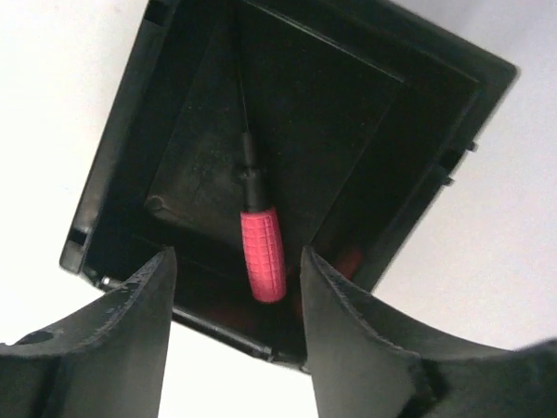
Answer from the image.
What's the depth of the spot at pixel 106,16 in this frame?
19.0 cm

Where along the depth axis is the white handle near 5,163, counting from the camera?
I can't answer that: there isn't a white handle in the photo.

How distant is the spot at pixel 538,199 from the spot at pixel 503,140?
4.2 cm

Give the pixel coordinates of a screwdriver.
261,252

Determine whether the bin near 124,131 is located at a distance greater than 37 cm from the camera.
no

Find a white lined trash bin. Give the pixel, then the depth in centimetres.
This image doesn't seem to have a white lined trash bin in it.

